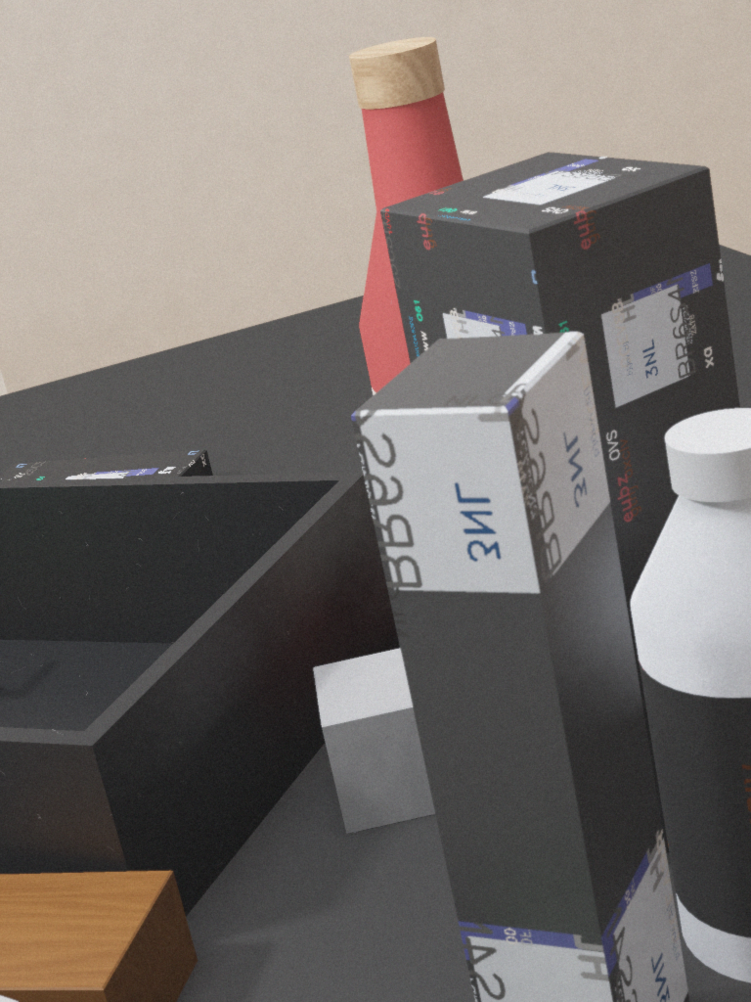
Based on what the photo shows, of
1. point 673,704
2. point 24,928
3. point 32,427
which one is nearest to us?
point 673,704

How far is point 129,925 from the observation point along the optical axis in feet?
1.68

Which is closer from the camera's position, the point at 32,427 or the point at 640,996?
the point at 640,996

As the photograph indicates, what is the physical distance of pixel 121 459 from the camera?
3.055 ft

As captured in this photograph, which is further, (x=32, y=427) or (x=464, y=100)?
(x=464, y=100)

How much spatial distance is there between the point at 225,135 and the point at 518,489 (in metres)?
3.51

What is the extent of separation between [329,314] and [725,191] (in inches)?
126.07

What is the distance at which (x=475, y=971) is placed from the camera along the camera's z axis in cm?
43.2

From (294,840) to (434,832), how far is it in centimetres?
4.8

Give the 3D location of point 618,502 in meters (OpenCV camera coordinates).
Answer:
(0.068, 0.000, 0.509)

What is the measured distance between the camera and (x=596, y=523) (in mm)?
409

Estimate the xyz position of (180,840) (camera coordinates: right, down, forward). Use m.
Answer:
(-0.061, 0.106, 0.568)

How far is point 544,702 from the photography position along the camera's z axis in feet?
1.28

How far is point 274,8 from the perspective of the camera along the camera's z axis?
3736 mm

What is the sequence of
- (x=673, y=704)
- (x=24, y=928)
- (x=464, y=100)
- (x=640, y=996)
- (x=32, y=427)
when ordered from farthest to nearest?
(x=464, y=100), (x=32, y=427), (x=24, y=928), (x=673, y=704), (x=640, y=996)

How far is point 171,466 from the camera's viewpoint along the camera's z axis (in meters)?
0.91

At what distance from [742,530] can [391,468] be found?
0.11 meters

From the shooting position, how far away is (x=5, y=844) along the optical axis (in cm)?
55.8

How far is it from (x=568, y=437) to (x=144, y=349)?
3.51 m

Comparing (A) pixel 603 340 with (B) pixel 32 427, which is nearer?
(A) pixel 603 340

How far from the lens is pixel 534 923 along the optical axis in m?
0.42

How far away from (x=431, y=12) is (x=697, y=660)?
3.57 meters

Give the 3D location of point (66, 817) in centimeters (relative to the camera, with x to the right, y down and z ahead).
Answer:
(-9.2, 9.5, 54.2)
